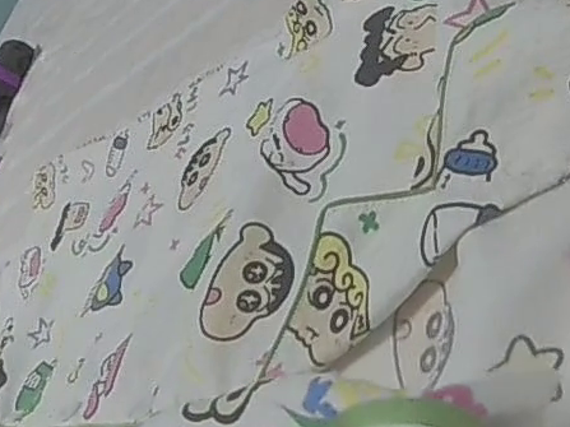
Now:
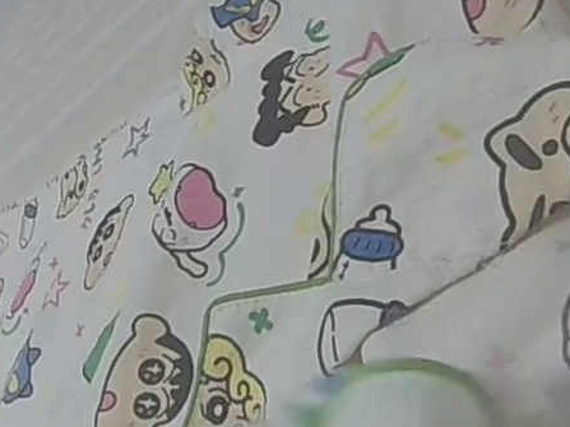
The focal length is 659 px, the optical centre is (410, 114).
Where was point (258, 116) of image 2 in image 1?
[360, 61]
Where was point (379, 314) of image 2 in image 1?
[476, 214]
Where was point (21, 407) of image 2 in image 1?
[109, 313]
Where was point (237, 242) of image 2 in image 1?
[338, 166]
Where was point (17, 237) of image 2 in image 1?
[104, 166]
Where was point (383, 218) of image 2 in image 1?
[481, 141]
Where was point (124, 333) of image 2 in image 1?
[231, 239]
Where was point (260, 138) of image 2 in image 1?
[362, 79]
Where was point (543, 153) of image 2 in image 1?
out of view
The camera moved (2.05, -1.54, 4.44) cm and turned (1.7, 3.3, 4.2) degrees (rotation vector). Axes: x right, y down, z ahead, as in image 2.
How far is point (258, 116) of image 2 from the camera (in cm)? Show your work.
Match in image 1: (360, 61)
Lens distortion: small
Without the rotation = (360, 61) rotated by (-1.7, -3.3, -4.2) degrees = (319, 86)
Disparity in x = 319 - 258 = 61 px
Pixels from centre = 319 - 410 = -91 px
Depth = (focal length · move right - pixels from centre · move ahead) / disparity = (659 · 2.05 - (-91) · 4.44) / 61 = (1350.95 - (-404.04)) / 61 = 1754.99 / 61 = 28.8 cm
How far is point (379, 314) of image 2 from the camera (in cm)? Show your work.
Match in image 1: (476, 214)
Lens distortion: small
Without the rotation = (476, 214) rotated by (-1.7, -3.3, -4.2) degrees = (446, 230)
Disparity in y = 230 - 314 = -84 px
Pixels from centre = 230 - 114 = 116 px
Depth = (focal length · move down - pixels from centre · move ahead) / disparity = (659 · (-1.54) - 116 · 4.44) / (-84) = (-1014.86 - 515.04) / (-84) = -1529.9 / (-84) = 18.2 cm
